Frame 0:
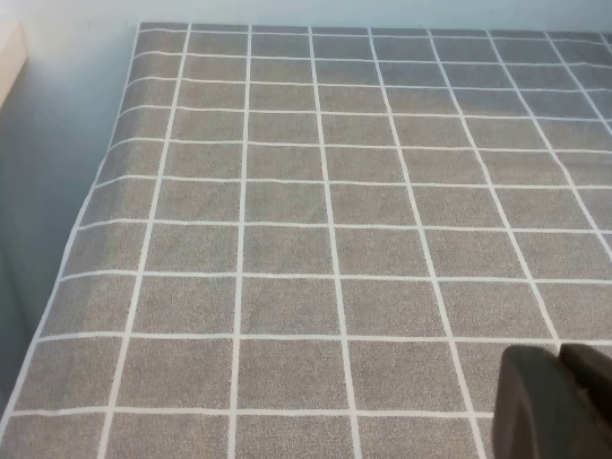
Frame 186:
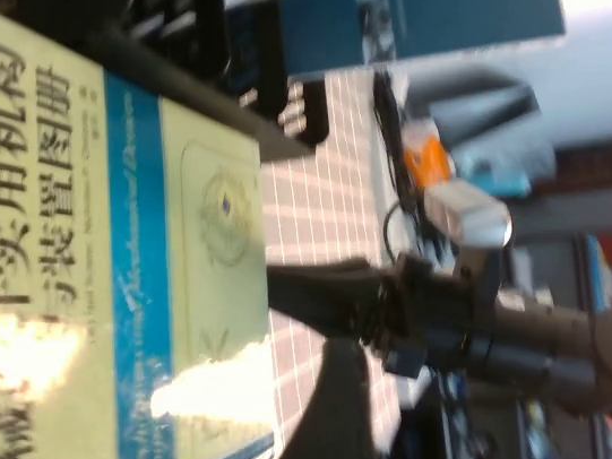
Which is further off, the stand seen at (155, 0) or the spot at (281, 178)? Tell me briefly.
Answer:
Farther: the spot at (281, 178)
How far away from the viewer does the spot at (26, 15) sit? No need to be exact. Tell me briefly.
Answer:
I'd say 271 millimetres.
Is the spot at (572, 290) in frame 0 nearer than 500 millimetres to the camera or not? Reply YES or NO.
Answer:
YES
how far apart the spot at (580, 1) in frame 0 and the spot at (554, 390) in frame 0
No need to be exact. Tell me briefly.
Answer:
Just about 559 millimetres.
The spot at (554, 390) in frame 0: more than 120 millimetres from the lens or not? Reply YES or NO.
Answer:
NO
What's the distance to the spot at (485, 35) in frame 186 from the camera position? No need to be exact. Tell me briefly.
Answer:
Roughly 438 millimetres.
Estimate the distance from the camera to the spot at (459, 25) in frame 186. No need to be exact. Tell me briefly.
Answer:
I'd say 442 millimetres.
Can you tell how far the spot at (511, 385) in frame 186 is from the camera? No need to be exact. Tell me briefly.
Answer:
It's roughly 409 millimetres from the lens.
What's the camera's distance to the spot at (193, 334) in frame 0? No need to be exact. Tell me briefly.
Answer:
The spot at (193, 334) in frame 0 sits about 310 millimetres away.
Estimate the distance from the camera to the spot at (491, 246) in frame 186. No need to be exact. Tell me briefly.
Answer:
Its depth is about 371 millimetres.
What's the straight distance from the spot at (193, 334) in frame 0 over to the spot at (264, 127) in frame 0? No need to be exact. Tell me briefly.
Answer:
Best guess: 182 millimetres.
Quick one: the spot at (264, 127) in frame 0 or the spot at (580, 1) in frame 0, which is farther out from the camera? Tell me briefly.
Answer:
The spot at (580, 1) in frame 0 sits farther back.
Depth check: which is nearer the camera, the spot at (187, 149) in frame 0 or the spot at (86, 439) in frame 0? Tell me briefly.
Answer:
The spot at (86, 439) in frame 0 is nearer the lens.
